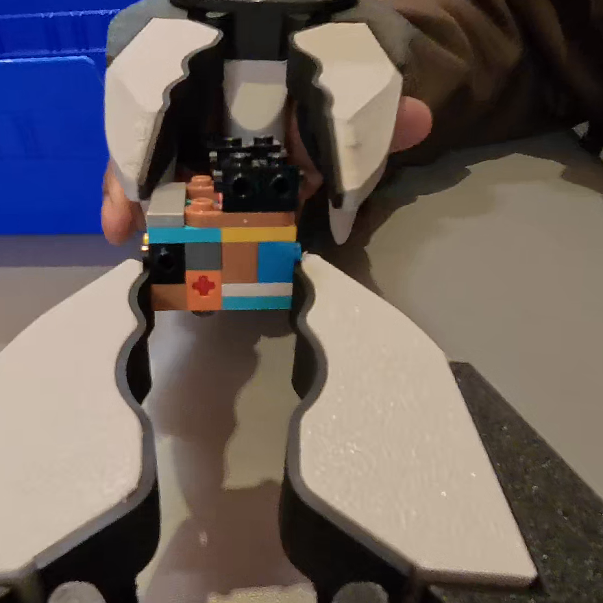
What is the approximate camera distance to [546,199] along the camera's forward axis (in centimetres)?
35.5

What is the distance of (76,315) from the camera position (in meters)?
0.099

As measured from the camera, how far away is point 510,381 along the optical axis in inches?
9.45

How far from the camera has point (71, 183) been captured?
0.289 m

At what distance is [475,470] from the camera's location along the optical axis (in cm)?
7.9

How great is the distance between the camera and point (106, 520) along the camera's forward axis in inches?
2.57

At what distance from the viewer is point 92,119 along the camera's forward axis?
0.263 m

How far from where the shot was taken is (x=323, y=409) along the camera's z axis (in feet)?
0.279

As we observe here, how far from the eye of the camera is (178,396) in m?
0.224
